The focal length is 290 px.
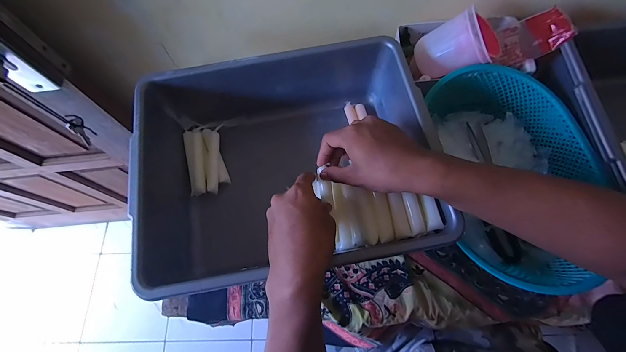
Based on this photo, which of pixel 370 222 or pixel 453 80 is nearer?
pixel 370 222

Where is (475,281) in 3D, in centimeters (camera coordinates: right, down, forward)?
(23.3, 15.1, 42.0)

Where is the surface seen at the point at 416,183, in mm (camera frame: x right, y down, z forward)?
(109, 8, 307)

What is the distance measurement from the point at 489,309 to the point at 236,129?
467 millimetres

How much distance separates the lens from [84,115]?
1.740ft

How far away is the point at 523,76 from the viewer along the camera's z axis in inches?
16.74

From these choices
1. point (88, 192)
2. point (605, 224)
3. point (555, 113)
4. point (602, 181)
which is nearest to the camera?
point (605, 224)

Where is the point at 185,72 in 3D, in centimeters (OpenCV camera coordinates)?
(-18.0, -14.7, 41.3)

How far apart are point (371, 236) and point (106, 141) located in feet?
1.900

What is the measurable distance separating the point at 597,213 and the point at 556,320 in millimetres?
250

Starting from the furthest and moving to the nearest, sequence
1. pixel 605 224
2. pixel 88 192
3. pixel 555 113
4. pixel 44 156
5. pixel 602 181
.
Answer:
pixel 88 192 → pixel 44 156 → pixel 555 113 → pixel 602 181 → pixel 605 224

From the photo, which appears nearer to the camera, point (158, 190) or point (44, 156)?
point (158, 190)

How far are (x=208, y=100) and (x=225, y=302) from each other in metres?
0.312

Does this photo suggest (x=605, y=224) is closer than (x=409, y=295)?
Yes

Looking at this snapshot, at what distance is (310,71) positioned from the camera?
490mm

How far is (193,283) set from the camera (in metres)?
0.320

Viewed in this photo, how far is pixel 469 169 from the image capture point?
1.019ft

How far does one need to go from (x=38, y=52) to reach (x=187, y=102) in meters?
0.197

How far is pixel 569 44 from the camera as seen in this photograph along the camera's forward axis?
1.323ft

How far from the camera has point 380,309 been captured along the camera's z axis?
0.414 metres

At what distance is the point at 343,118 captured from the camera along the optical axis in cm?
51.3

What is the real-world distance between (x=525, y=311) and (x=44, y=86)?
77.7cm

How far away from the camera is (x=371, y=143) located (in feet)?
1.062
